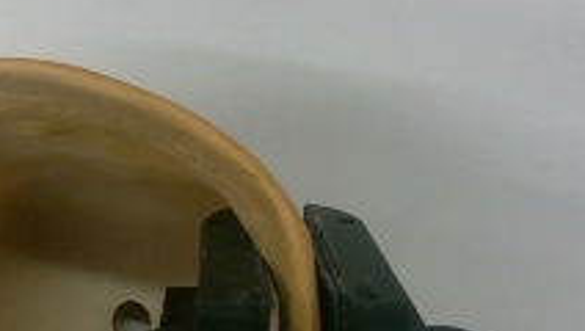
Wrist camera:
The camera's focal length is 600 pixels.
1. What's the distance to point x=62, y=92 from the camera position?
9.2 cm
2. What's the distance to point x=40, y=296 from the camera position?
14.2 cm
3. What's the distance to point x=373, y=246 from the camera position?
9.1 cm
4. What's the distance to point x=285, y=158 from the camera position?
15.3 cm
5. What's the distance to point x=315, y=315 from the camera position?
8.3 cm
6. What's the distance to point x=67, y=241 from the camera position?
14.0 cm
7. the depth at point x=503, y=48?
15.5 cm
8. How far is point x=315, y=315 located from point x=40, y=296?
9.0 cm
